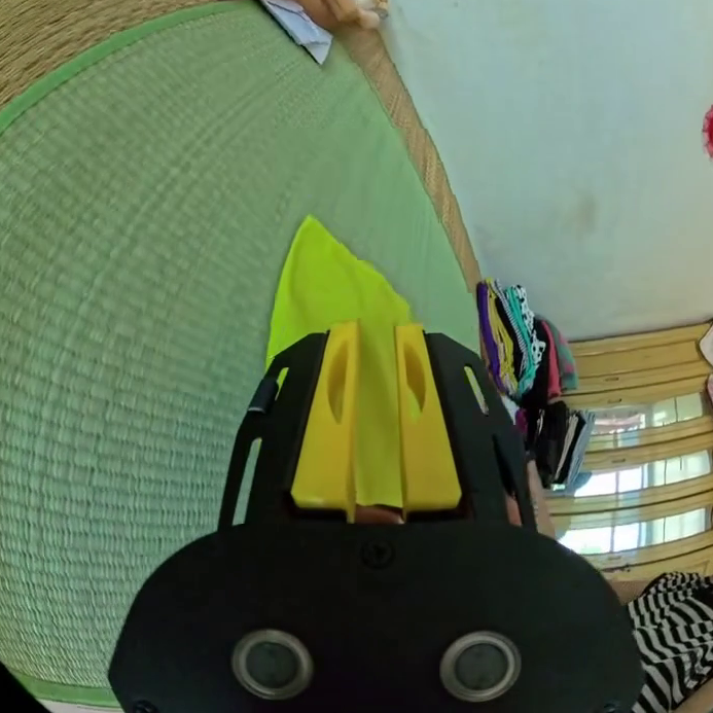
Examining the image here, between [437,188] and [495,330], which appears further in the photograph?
[495,330]

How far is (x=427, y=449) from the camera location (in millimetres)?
73

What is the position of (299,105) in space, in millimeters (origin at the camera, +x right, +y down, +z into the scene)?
(-67, -269, 237)

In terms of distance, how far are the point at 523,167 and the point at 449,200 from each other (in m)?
0.289

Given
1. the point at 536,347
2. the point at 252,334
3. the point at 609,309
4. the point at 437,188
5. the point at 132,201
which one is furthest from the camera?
the point at 609,309

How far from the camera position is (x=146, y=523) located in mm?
112

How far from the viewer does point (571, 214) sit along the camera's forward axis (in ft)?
2.682

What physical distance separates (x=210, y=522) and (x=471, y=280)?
3.443 ft

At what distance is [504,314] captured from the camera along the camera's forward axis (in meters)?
1.002

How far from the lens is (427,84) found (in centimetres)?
54.7

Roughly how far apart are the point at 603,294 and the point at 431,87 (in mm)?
1355

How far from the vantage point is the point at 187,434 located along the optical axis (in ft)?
0.471

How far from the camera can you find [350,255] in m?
0.280

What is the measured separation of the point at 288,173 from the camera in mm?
228

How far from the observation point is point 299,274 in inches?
9.04

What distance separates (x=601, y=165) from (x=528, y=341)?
26.99 inches

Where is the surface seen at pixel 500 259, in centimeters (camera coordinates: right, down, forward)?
(64.2, -42.6, 114.4)

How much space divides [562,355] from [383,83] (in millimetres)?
1526

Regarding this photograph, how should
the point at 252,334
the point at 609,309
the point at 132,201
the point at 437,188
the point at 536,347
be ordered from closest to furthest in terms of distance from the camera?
1. the point at 132,201
2. the point at 252,334
3. the point at 437,188
4. the point at 536,347
5. the point at 609,309

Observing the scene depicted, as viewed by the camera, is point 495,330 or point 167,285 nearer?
point 167,285

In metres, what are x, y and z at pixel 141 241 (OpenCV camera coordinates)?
(-0.118, -0.059, 0.125)

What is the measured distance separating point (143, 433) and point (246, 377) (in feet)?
0.251

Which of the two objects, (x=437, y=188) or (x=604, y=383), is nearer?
(x=437, y=188)
